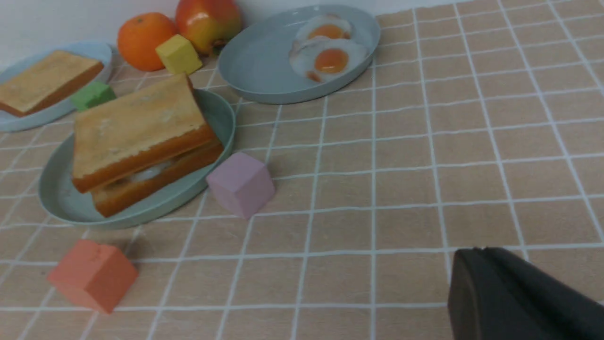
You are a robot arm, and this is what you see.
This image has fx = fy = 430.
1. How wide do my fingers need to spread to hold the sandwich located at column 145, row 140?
116 mm.
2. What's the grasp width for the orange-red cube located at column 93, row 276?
49 mm.
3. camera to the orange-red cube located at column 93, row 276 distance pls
284 mm.
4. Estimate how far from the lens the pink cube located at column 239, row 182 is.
321 mm.
